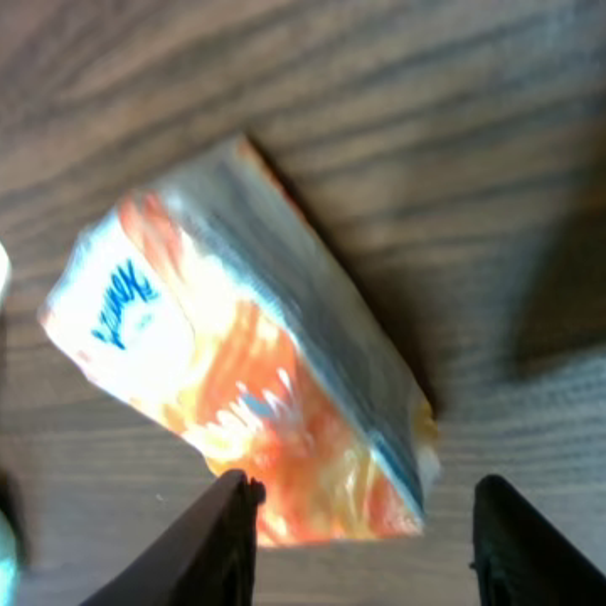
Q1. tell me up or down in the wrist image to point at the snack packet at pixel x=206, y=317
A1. up

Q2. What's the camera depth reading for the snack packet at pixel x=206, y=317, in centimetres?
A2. 8.6

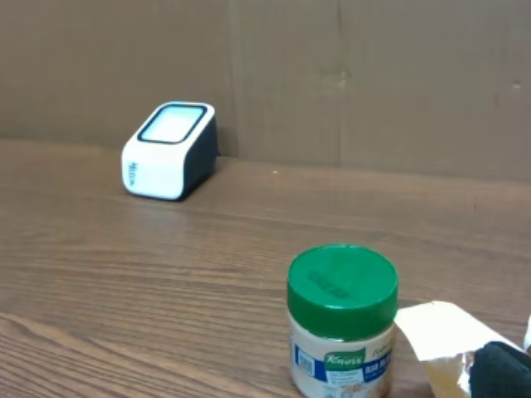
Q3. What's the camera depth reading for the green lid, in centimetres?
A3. 28.5

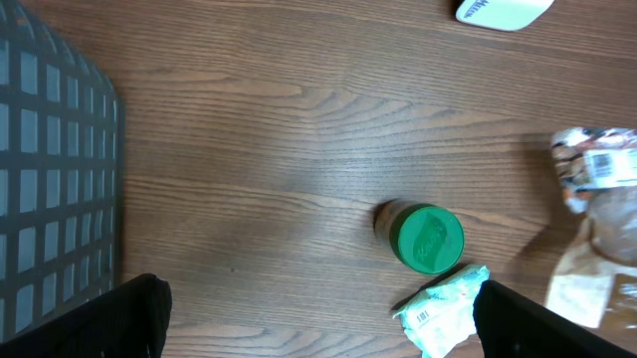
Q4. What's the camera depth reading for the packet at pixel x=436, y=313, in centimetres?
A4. 37.0

